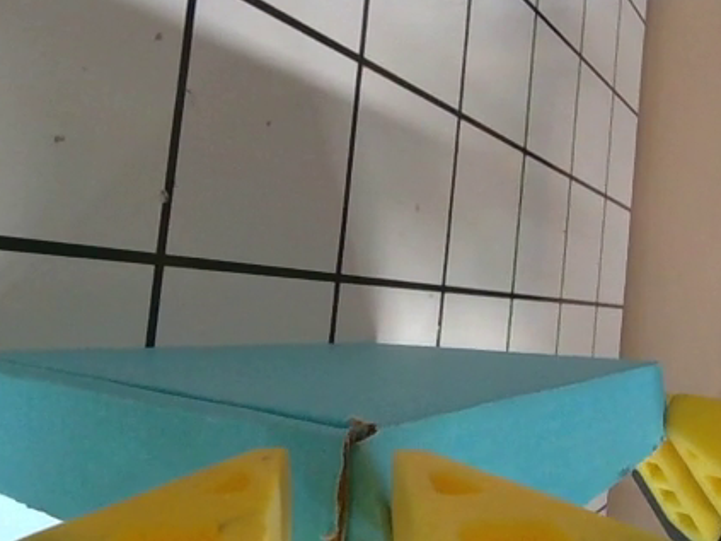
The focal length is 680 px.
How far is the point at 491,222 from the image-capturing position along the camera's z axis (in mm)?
433

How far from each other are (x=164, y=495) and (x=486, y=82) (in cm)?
37.9

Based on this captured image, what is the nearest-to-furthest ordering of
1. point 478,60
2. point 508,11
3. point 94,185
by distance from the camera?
point 94,185 → point 478,60 → point 508,11

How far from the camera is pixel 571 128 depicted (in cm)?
54.5

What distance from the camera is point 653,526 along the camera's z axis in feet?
2.30

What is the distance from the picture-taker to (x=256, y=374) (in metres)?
0.17

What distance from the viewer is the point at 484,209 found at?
42.4 cm

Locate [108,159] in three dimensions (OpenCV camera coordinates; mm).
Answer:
(-78, -34, 202)

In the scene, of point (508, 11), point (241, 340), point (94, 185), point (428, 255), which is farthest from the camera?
point (508, 11)

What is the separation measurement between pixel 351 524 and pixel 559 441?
0.268 ft

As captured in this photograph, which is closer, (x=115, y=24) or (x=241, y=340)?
(x=115, y=24)

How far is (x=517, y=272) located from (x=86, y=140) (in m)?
0.34

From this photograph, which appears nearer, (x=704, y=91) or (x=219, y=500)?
(x=219, y=500)

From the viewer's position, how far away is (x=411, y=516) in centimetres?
7.3

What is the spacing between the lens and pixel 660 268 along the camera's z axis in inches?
28.53

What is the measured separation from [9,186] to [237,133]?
8.9cm

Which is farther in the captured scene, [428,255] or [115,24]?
[428,255]

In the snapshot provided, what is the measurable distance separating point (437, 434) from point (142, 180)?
141 millimetres

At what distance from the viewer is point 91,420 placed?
0.13 m

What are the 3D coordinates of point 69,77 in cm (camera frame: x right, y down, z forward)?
(-8.5, -5.6, 18.9)

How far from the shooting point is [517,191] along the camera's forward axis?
46.3cm

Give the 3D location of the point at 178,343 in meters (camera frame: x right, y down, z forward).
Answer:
(-0.063, 0.025, 0.232)

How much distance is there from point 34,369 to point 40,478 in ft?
0.08
